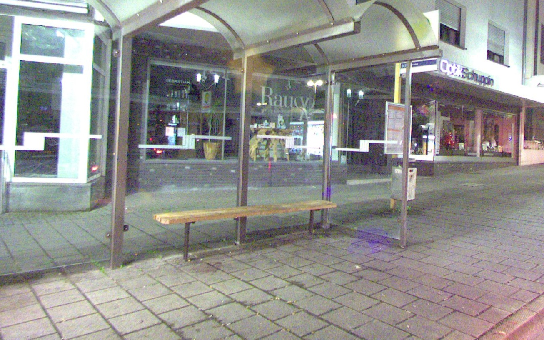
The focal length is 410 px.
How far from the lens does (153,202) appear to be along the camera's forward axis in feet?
25.3

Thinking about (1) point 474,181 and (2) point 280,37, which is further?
(1) point 474,181

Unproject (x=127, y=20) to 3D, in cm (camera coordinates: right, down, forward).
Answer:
(-139, -138, 392)

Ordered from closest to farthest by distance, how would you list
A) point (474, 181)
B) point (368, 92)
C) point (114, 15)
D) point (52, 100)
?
1. point (52, 100)
2. point (114, 15)
3. point (474, 181)
4. point (368, 92)

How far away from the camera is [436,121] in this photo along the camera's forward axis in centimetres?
1369

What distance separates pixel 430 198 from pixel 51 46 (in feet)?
27.3

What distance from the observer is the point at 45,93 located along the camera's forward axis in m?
3.75

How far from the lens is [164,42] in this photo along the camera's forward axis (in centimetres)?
883

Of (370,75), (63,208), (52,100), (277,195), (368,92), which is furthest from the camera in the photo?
(368,92)

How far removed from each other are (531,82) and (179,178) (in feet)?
54.5

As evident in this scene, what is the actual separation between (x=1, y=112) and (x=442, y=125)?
16.3 metres

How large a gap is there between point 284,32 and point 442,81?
997 cm

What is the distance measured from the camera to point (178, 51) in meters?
8.94

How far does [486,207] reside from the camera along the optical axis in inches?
300

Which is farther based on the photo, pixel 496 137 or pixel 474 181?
pixel 496 137

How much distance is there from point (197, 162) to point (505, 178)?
964 cm

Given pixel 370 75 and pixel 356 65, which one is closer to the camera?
pixel 356 65

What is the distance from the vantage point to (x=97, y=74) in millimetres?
7996

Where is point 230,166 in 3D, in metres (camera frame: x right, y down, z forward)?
(-0.96, -0.08, 9.59)

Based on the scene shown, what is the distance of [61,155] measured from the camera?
702 cm

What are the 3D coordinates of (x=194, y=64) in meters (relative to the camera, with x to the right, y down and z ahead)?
(-1.79, -2.34, 9.43)

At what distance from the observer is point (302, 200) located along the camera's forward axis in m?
8.26

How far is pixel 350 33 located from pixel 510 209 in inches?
213
